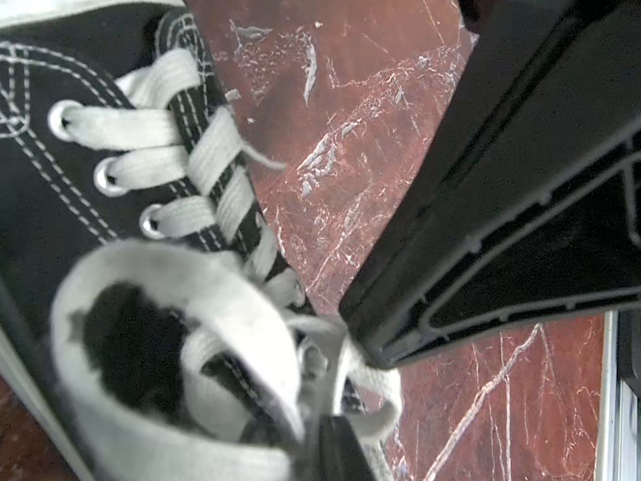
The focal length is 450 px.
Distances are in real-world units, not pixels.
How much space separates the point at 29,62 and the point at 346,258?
0.143 metres

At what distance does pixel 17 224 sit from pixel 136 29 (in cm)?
5.6

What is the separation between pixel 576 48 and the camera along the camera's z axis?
8.4 cm

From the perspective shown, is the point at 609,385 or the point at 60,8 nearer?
the point at 60,8

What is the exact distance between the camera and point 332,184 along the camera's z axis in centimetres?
21.1

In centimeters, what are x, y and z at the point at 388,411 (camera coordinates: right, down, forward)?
(1.6, 3.8, 11.8)

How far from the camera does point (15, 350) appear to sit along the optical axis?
0.344ft

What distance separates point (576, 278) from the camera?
10.9 centimetres

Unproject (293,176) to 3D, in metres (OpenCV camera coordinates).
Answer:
(-0.013, -0.027, 0.198)

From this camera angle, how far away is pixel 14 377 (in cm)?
11.0

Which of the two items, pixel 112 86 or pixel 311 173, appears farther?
pixel 311 173

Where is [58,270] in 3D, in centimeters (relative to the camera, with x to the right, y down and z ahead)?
(-6.5, 0.7, 10.9)

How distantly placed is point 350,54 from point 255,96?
2.93 inches

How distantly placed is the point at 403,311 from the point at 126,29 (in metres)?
0.098

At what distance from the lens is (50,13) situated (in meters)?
0.104

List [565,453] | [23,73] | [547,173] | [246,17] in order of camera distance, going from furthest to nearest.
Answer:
[565,453] → [246,17] → [23,73] → [547,173]

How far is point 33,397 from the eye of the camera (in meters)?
0.110

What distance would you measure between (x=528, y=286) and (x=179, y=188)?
0.291 ft

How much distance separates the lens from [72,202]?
112 mm

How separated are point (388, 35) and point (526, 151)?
205mm

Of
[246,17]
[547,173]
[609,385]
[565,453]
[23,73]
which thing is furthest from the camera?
[609,385]

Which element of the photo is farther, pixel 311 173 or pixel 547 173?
pixel 311 173

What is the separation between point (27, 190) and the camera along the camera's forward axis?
0.106 m
